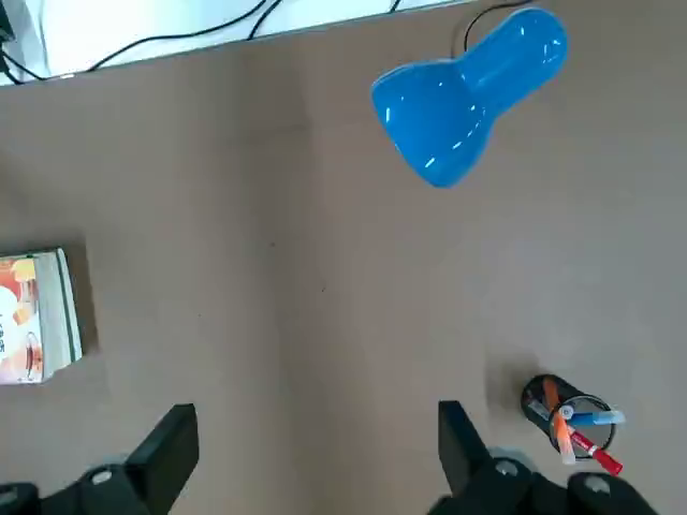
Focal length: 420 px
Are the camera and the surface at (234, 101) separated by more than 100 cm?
nope

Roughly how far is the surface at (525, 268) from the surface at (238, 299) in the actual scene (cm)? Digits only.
43.5

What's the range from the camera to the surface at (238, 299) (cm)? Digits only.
62.7

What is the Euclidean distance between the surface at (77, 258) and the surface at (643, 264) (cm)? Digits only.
85.7

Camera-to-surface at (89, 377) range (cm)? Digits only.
63.3

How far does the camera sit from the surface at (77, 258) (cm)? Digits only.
62.3

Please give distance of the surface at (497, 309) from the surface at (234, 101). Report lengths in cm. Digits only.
50.2

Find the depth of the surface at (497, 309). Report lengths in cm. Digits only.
63.0

